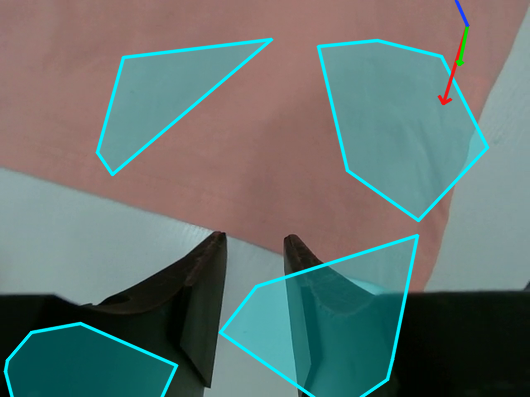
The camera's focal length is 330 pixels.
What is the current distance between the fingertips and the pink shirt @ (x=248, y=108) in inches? About 3.8 inches
